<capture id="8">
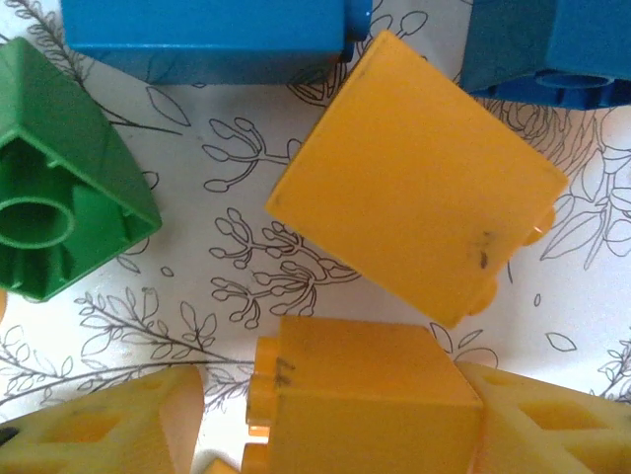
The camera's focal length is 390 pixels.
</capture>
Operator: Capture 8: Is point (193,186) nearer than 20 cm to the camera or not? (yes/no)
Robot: Yes
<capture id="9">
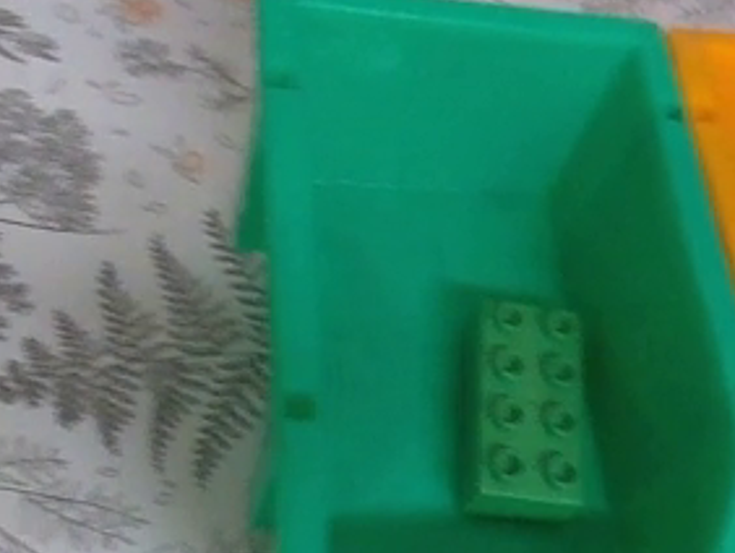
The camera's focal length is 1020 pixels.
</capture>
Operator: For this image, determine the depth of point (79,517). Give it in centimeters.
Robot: It's 27.5 cm away.
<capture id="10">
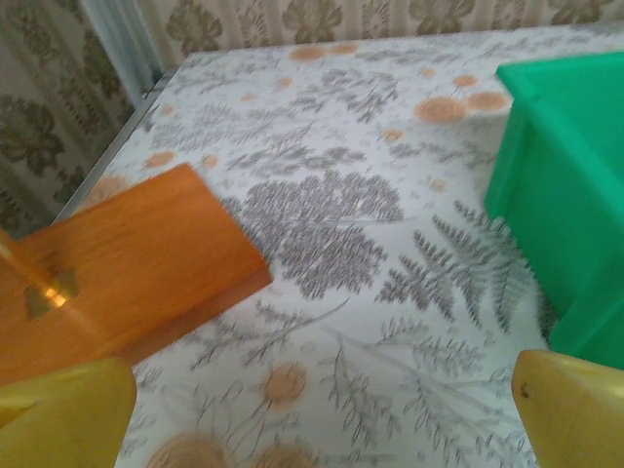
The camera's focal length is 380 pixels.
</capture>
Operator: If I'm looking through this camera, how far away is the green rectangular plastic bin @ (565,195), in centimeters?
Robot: About 16.1 cm.
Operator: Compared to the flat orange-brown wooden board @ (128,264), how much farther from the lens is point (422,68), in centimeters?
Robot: Approximately 15.1 cm.
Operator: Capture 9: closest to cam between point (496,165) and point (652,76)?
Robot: Pretty sure it's point (652,76).
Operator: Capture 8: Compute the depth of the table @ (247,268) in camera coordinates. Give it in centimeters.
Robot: 9.3 cm, roughly.
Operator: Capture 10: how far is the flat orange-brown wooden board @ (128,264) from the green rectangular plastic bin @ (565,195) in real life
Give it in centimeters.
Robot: I get 22.4 cm.
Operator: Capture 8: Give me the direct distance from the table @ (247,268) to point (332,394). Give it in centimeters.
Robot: roughly 3.8 cm
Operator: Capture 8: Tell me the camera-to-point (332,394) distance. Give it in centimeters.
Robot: I'd estimate 6.7 cm.
